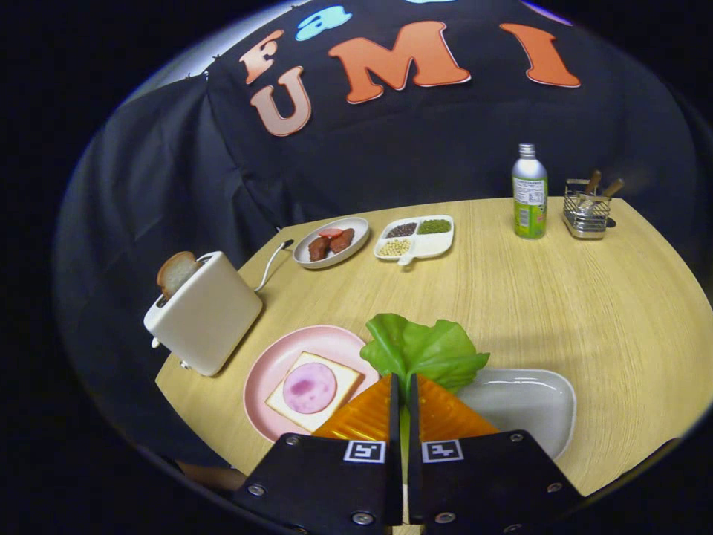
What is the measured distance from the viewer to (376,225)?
0.628m

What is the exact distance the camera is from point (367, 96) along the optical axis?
0.545 m

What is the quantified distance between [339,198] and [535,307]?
0.815 metres

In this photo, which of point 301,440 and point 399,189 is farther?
point 399,189

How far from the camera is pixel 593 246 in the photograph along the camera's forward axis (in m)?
0.264

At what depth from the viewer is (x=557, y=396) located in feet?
0.447

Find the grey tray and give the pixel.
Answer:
(529, 400)

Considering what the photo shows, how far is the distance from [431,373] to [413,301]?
226mm

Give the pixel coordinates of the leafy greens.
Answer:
(422, 351)

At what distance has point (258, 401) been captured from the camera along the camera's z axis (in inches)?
10.57

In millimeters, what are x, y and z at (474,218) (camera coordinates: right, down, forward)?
(248, -126, 470)

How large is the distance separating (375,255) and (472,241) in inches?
7.47

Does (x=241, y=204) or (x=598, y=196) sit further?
(x=241, y=204)

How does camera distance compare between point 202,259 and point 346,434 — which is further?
point 202,259

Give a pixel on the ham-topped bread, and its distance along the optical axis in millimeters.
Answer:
(311, 389), 253 millimeters

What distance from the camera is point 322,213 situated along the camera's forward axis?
1.026m

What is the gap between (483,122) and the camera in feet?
1.520

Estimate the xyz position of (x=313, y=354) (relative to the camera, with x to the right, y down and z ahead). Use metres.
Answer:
(-0.065, 0.138, 0.323)

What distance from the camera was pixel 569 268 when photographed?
263mm

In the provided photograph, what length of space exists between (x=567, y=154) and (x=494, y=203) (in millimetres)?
301

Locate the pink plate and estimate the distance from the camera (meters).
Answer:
[273,364], 0.323 meters
